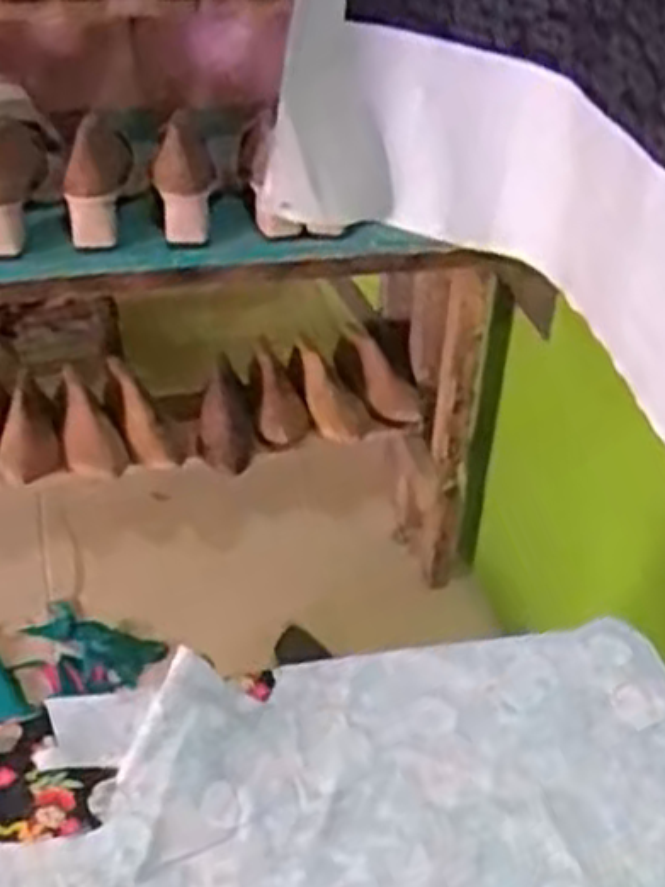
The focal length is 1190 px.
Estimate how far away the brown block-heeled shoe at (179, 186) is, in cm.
137.8
